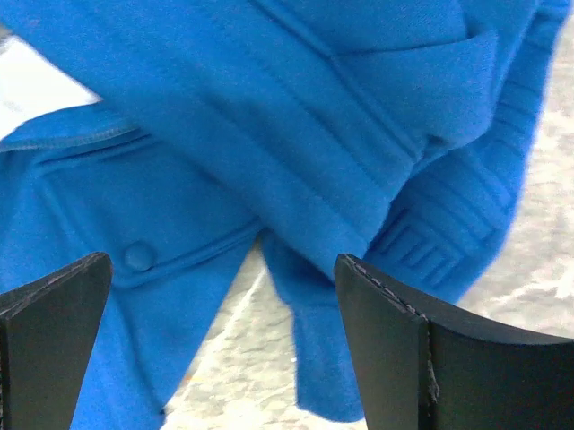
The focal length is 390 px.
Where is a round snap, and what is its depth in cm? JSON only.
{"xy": [139, 253], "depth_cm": 19.7}
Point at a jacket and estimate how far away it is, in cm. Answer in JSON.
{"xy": [369, 148], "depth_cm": 17.9}
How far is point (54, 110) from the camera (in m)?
0.186
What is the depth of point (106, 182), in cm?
19.4
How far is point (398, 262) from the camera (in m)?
0.218
